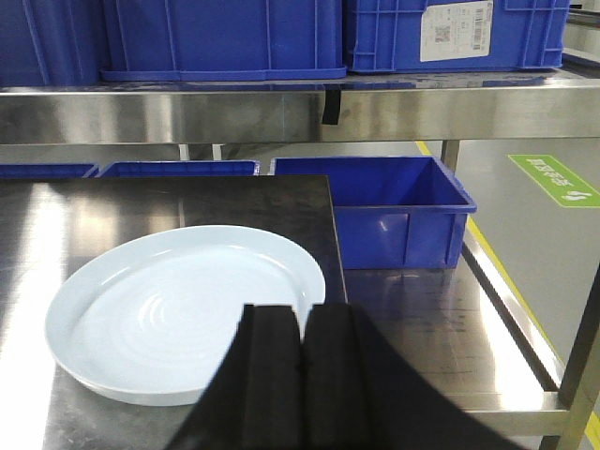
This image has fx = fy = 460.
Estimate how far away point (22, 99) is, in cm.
50.8
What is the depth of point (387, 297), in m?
1.09
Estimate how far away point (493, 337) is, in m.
0.94
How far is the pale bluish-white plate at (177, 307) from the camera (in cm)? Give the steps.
Real size ~ 16.3 cm
Endpoints: (75, 377), (282, 237)
Size in the image = sqrt((282 - 75)**2 + (377 - 237)**2) = 250 px
Distance from the camera = focal length * real size / size in the image = 460 * 16.3 / 250 = 30.0 cm
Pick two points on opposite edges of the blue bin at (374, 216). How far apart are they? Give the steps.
Real size ~ 29.2 cm
Endpoints: (374, 158), (375, 268)
Size in the image = sqrt((375 - 374)**2 + (268 - 158)**2) = 110 px
